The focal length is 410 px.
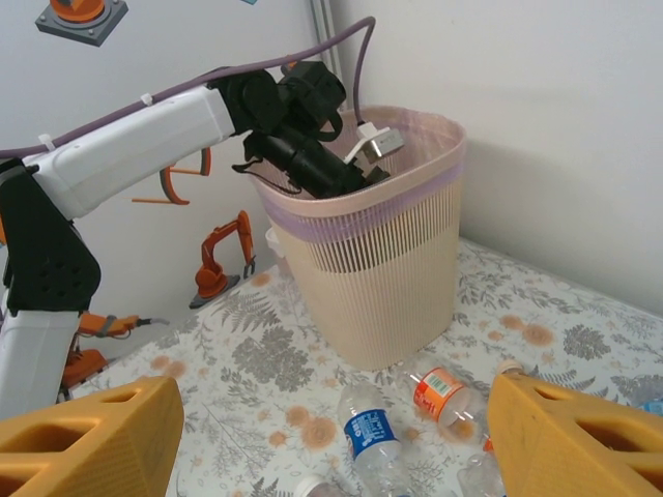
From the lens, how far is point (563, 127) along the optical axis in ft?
1.965

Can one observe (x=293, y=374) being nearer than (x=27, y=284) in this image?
No

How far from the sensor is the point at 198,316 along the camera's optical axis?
774mm

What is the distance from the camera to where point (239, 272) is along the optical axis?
910 millimetres

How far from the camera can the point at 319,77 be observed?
1.535 feet

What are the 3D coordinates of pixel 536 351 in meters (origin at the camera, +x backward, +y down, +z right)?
(-0.567, 0.145, 0.285)

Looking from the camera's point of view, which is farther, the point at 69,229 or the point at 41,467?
the point at 69,229

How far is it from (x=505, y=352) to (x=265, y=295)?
1.412ft

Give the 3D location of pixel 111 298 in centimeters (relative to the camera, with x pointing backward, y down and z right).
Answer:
(-74.8, 9.4, -40.8)

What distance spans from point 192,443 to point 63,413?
0.559 m

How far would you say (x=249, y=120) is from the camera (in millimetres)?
410

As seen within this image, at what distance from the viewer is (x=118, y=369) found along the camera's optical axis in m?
0.700

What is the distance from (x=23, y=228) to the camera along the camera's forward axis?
12.76 inches

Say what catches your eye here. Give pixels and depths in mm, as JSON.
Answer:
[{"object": "orange-labelled bottle", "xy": [440, 391], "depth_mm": 481}, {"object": "blue-labelled bottle", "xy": [372, 436], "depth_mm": 456}, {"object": "bin", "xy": [383, 281], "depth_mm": 491}]

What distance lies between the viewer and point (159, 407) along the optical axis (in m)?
0.083

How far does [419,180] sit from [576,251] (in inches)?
15.68

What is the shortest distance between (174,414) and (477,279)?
680mm

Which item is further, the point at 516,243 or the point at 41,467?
the point at 516,243
